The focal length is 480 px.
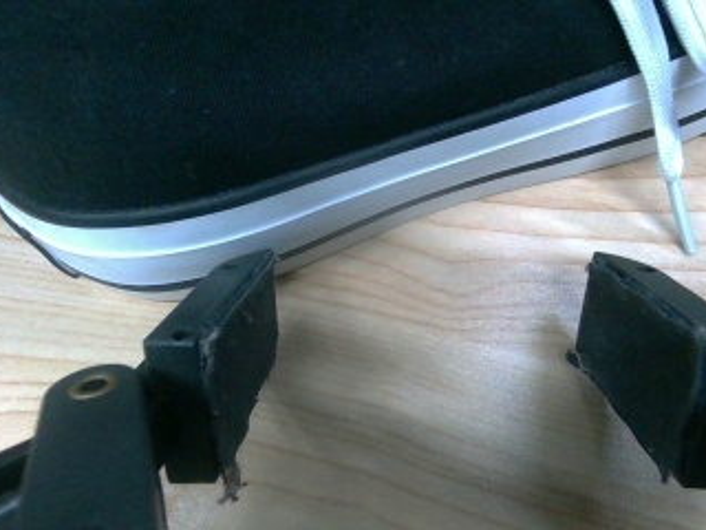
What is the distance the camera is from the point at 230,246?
8.9cm

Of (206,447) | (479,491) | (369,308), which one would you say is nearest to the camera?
(206,447)

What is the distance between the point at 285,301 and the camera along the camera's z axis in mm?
115

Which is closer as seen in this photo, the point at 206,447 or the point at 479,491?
the point at 206,447

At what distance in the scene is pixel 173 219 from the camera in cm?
9.0

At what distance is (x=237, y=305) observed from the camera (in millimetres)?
72

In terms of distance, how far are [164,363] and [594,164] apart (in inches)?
4.47

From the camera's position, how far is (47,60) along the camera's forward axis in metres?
0.069

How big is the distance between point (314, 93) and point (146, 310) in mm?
66

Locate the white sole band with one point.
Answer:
(356, 186)

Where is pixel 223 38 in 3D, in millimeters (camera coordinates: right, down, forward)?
(-19, -34, 72)

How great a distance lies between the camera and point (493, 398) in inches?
3.94

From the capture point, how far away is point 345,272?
117 millimetres

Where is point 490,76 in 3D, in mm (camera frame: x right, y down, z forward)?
(27, -36, 90)

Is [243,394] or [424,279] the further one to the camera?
[424,279]

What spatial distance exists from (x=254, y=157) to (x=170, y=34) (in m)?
0.024

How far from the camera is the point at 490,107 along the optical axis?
96 mm

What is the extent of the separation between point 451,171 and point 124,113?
2.50 inches
